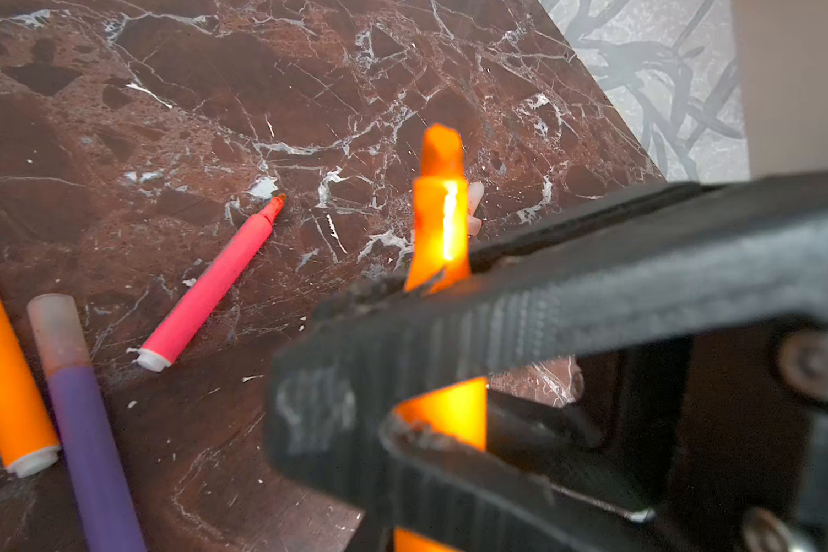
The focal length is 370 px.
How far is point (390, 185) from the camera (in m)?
0.32
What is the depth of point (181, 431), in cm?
18.7
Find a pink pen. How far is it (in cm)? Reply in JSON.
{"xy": [191, 310], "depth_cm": 19.9}
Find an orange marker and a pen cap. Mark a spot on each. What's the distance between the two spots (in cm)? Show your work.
Orange marker: pixel (22, 450), depth ~ 15.0 cm
Pen cap: pixel (52, 308), depth ~ 17.2 cm
Gap in the image plane ~ 5.3 cm
Depth gap = 17.2 - 15.0 = 2.2 cm
Straight-line distance = sqrt(gap in the image plane**2 + depth gap**2) = sqrt(5.3**2 + 2.2**2) = 5.7 cm
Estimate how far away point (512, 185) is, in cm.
39.6
